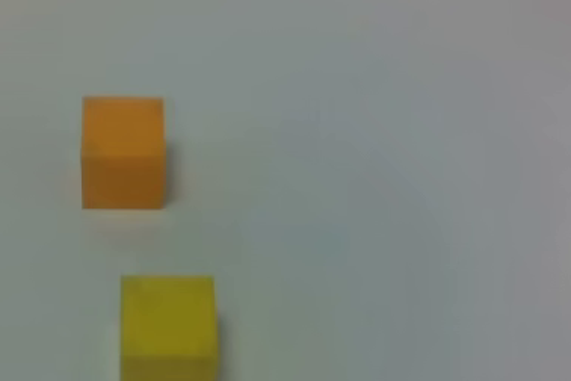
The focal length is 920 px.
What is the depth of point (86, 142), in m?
0.45
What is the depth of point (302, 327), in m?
0.44
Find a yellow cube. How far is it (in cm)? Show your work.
Position in the image: (169, 318)
Endpoints: (121, 339), (218, 339)
Apparent size = 218 - 121 = 97 px
Physical size: about 4.0 cm
Distance from the camera = focal length * physical size / apparent size = 920 * 4.0 / 97 = 37.9 cm
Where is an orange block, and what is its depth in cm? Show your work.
Position in the image: (126, 145)
Endpoints: (124, 97), (124, 207)
Apparent size = 207 - 97 = 110 px
Physical size: about 5.6 cm
Distance from the camera = focal length * physical size / apparent size = 920 * 5.6 / 110 = 46.8 cm
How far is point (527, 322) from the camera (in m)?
0.45
